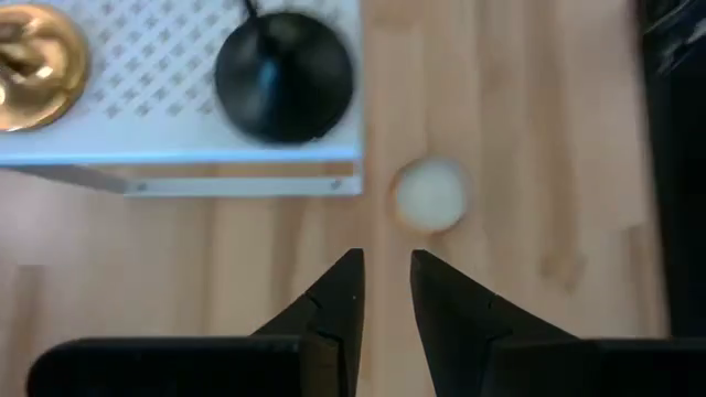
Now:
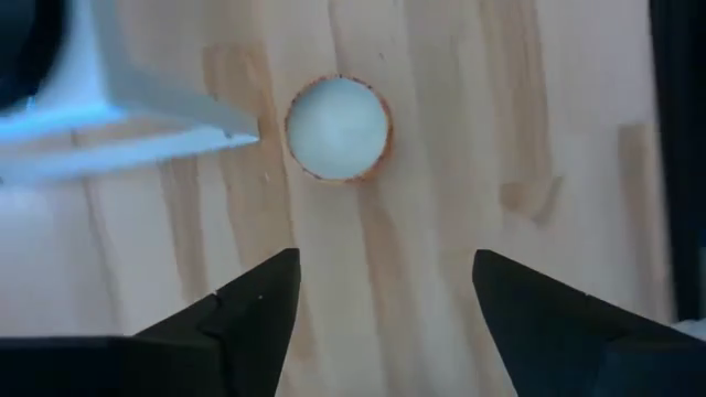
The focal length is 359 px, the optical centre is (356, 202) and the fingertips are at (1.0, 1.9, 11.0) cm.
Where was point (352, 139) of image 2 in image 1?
[438, 204]
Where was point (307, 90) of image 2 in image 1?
[412, 167]
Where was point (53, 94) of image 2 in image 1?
[328, 137]
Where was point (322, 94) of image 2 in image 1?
[421, 169]
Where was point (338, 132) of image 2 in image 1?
[429, 198]
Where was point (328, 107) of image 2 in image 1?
[424, 180]
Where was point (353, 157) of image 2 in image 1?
[438, 217]
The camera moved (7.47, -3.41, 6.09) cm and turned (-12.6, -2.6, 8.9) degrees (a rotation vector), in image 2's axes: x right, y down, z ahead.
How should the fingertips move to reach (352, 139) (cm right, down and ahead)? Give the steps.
In image 1: (438, 204)
Lens distortion: small
With the camera's turn undone = (438, 204) rotated by (12.6, 2.6, -8.9) degrees = (451, 109)
Shift in x = 451 - 352 = 99 px
Pixels from centre = 451 - 356 = 95 px
Depth = (focal length * move right - pixels from centre * move ahead) / shift = (359 * 7.47 - 95 * 6.09) / 99 = (2681.73 - 578.55) / 99 = 2103.18 / 99 = 21.2 cm
Right of the camera = (x - centre x) * depth / focal length = (352 - 356) * 21.2 / 359 = -0.2 cm
Down from the camera = (y - centre y) * depth / focal length = (139 - 202) * 21.2 / 359 = -3.7 cm
Offset = (right, down, depth) - fingertips = (-0.2, -3.7, 21.2) - (1.0, 1.9, 11.0) = (-1.2, -5.6, 10.2) cm
If I closed now, would that point be between the fingertips? no
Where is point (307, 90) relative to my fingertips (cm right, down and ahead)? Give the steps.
In image 1: (412, 167)
Lens distortion: small
With the camera's turn undone = (412, 167) rotated by (12.6, 2.6, -8.9) degrees = (419, 74)
Shift in x = 419 - 307 = 112 px
Pixels from centre = 419 - 356 = 63 px
Depth = (focal length * move right - pixels from centre * move ahead) / shift = (359 * 7.47 - 63 * 6.09) / 112 = (2681.73 - 383.67) / 112 = 2298.06 / 112 = 20.5 cm
Right of the camera = (x - centre x) * depth / focal length = (307 - 356) * 20.5 / 359 = -2.8 cm
Down from the camera = (y - centre y) * depth / focal length = (90 - 202) * 20.5 / 359 = -6.4 cm
Offset = (right, down, depth) - fingertips = (-2.8, -6.4, 20.5) - (1.0, 1.9, 11.0) = (-3.8, -8.3, 9.5) cm
If I closed now, would that point be between the fingertips? no
